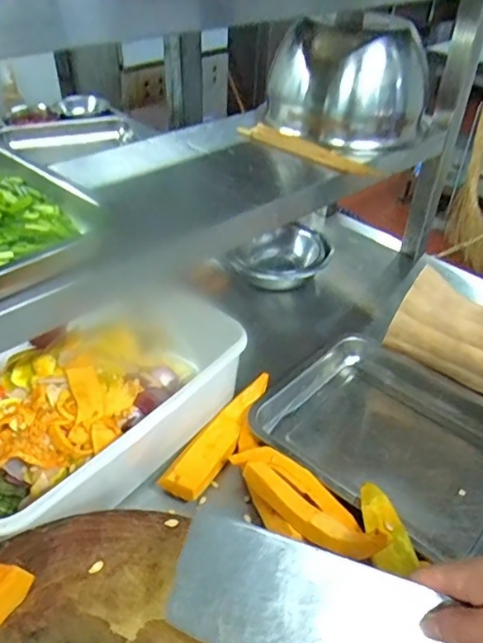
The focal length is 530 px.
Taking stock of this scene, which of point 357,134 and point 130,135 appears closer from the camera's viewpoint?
point 357,134

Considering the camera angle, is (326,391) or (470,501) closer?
(470,501)

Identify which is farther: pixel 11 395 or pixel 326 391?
pixel 326 391

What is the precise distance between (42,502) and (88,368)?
0.184 m

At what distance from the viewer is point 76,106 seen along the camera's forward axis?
1.818 metres

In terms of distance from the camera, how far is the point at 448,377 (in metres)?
0.759

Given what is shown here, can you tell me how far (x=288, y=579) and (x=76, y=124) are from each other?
5.085 ft

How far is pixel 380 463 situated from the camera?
2.210 feet

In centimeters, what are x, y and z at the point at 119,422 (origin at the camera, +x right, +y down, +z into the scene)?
(-14.7, 12.2, 63.7)

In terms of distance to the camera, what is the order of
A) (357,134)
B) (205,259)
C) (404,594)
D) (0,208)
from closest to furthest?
(404,594) < (0,208) < (205,259) < (357,134)

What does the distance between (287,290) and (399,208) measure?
1.936 ft

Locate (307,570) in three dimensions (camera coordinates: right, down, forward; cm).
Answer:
(5.0, 18.8, 38.6)

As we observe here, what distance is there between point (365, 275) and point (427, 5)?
56.4 centimetres

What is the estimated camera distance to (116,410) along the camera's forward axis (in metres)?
0.636

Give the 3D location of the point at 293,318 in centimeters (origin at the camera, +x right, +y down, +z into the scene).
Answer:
(9.5, -0.5, 95.7)

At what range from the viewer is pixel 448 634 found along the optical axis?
1.098 ft

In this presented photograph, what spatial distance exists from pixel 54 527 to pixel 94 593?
0.080 m

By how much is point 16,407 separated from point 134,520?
209 millimetres

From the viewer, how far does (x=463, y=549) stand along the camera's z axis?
0.575 m

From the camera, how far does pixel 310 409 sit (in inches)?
29.38

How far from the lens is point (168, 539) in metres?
0.479

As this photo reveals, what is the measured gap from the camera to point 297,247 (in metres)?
1.052

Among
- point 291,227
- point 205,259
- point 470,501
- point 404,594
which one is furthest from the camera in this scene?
point 291,227
